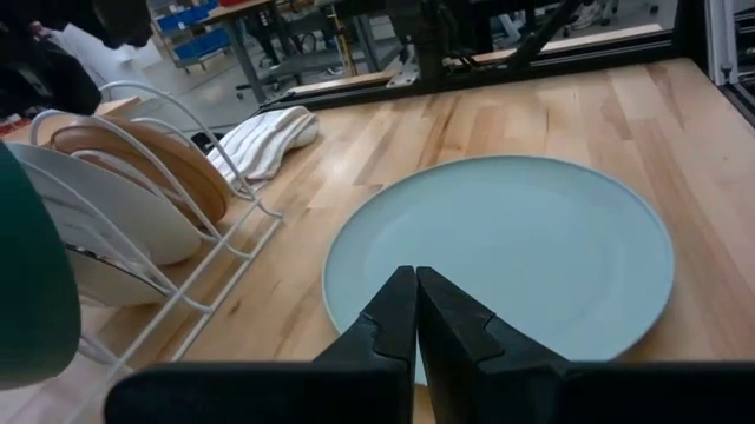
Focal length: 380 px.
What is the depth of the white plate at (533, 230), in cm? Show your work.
Physical span ≈ 27.1 cm
Edge pixels: (340, 232), (672, 272)
Span in pixels = √((672 − 340)² + (272 − 232)²) = 334 px
Distance = focal length × physical span ÷ span in pixels = 380 × 27.1 ÷ 334 = 30.8 cm
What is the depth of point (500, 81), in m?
0.62
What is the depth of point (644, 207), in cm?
29.6
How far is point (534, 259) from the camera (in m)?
0.30
